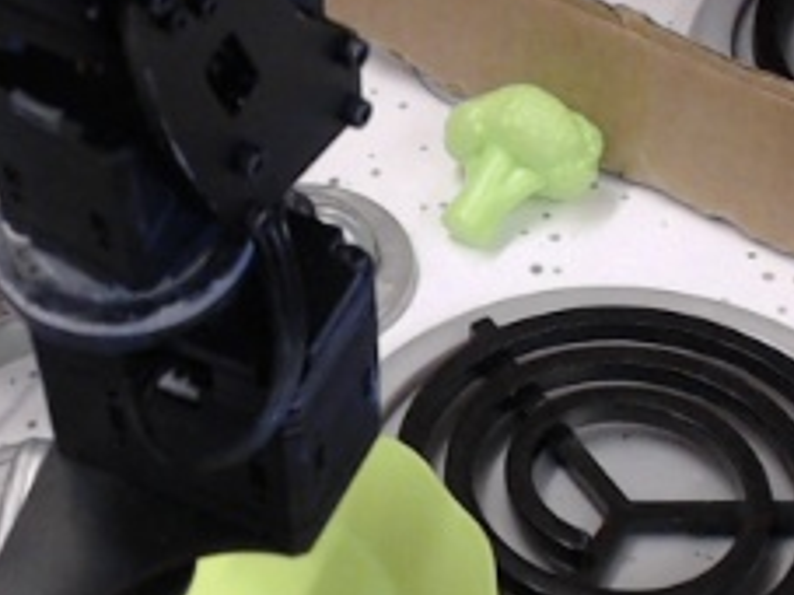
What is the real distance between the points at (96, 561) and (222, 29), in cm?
9.8
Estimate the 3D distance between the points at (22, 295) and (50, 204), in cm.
1.5
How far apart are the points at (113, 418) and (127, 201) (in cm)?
5.2
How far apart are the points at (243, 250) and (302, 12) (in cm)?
3.5
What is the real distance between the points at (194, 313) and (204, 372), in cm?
0.9
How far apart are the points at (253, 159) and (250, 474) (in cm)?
5.3
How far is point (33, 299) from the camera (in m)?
0.30
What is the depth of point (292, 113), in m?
0.29
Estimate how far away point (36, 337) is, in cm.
31.9
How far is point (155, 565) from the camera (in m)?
0.33
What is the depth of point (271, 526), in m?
0.33
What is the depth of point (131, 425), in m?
0.32
